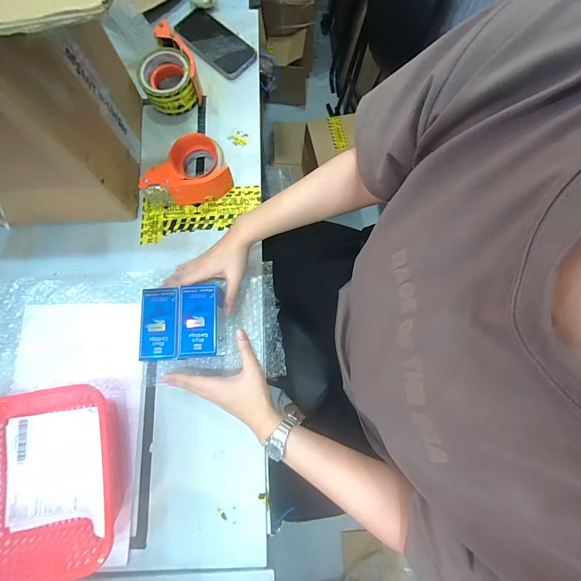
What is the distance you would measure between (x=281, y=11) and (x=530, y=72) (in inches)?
55.08

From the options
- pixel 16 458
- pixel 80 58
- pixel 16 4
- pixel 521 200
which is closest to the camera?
pixel 521 200

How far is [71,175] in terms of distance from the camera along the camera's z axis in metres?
0.397

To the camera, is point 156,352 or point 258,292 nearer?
point 156,352

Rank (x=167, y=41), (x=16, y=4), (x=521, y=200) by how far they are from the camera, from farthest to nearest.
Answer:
1. (x=167, y=41)
2. (x=16, y=4)
3. (x=521, y=200)

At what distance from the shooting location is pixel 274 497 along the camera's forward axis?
58.6 centimetres

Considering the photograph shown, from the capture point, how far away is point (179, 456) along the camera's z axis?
0.452 metres

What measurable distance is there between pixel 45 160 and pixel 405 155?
0.413 m

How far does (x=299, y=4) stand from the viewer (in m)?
1.150

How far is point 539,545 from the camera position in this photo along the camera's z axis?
156mm

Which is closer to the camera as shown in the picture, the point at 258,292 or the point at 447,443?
the point at 447,443

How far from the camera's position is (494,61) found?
170mm

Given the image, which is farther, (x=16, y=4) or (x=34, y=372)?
(x=34, y=372)

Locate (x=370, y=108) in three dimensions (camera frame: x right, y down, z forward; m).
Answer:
(0.091, -0.206, 0.338)

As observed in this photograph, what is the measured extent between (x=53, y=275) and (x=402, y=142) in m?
0.568

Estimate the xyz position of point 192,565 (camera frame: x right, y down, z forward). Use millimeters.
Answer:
(-139, 391, 425)

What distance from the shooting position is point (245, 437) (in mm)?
465

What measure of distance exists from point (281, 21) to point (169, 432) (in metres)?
1.488

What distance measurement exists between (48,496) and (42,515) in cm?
2.6

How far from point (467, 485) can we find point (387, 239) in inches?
7.24

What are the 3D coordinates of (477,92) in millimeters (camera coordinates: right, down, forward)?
(112, -118, 178)

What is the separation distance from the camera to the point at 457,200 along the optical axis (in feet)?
0.637

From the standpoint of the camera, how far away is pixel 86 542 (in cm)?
39.7
